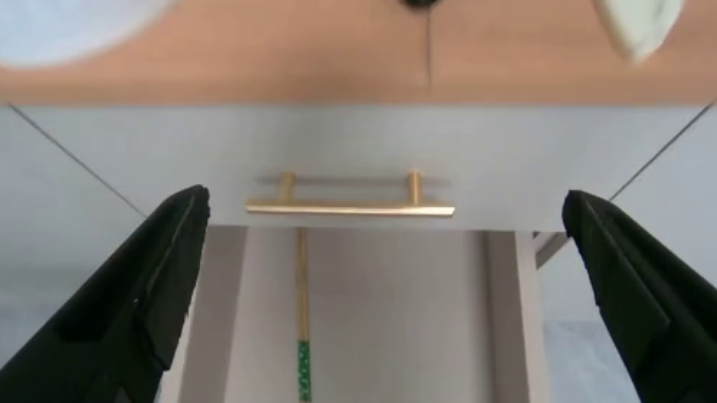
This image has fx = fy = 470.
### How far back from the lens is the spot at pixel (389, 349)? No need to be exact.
0.58 m.

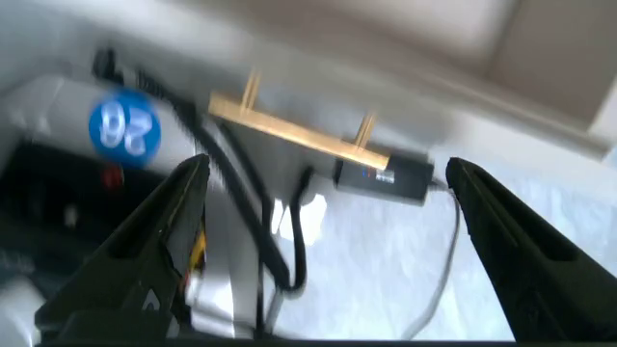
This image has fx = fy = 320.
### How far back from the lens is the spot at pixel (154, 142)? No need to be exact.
0.43 m.

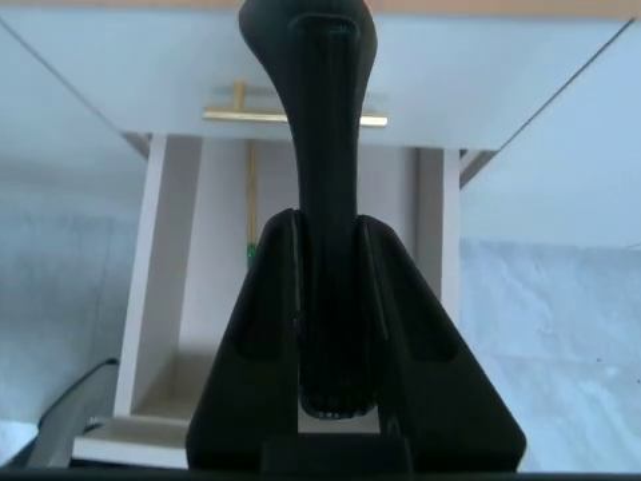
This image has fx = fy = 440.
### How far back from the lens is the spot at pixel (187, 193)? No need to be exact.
0.60 m.

